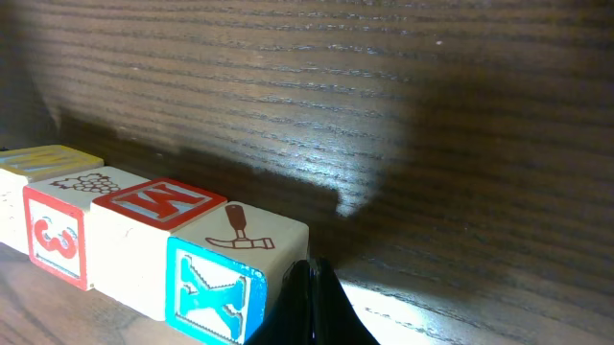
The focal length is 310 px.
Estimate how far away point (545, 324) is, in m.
0.080
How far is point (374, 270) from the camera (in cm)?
9.4
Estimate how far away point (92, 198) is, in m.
0.099
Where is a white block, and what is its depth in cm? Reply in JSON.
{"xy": [64, 240], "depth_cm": 9.9}
